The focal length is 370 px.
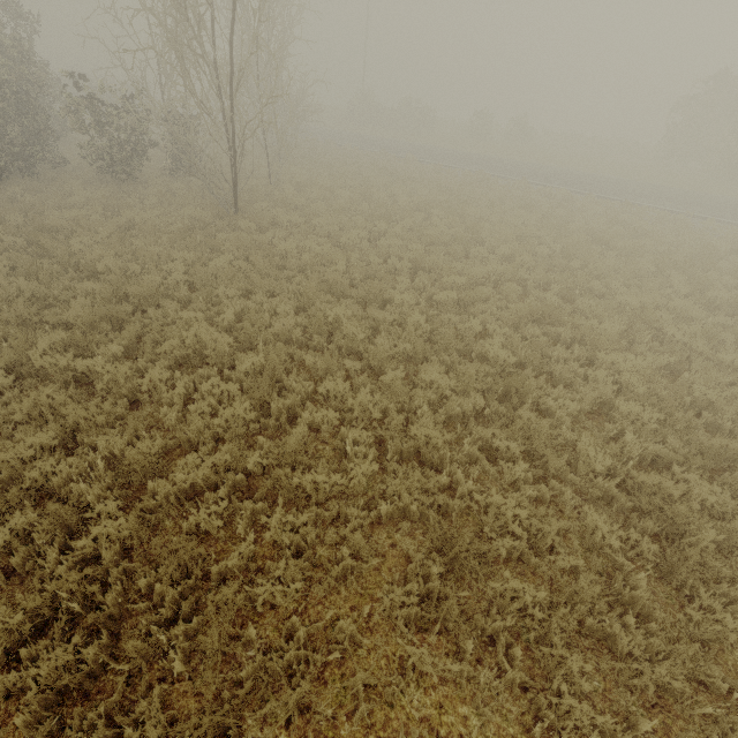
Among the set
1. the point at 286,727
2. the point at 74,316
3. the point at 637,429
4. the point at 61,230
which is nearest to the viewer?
the point at 286,727

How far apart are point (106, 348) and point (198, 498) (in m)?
3.78

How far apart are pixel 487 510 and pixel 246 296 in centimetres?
760

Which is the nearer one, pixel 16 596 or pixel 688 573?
pixel 16 596

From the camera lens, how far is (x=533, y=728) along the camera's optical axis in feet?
10.5

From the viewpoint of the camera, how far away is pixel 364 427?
245 inches

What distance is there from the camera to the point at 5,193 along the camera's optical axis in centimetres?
1390

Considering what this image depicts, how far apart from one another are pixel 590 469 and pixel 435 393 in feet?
8.73

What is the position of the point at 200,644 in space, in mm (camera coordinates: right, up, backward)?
(-1733, -2821, -3785)

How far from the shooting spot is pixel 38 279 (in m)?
9.05

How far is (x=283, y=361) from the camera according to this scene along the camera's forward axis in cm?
696

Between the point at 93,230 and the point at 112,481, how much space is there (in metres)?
10.6

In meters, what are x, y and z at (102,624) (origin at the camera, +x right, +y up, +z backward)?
(-2.68, -2.56, -3.71)

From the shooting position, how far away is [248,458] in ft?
17.1

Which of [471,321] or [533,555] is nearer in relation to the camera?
[533,555]

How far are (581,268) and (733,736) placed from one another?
11562mm

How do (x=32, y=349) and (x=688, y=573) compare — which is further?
(x=32, y=349)

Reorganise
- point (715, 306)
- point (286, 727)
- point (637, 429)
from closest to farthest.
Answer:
point (286, 727) → point (637, 429) → point (715, 306)

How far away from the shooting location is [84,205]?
1410 cm

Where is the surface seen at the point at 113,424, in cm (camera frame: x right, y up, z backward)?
(-406, -89, -586)

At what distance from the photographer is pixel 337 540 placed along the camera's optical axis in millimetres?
4391

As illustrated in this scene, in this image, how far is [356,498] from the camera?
5043mm

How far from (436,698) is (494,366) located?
5.35 meters
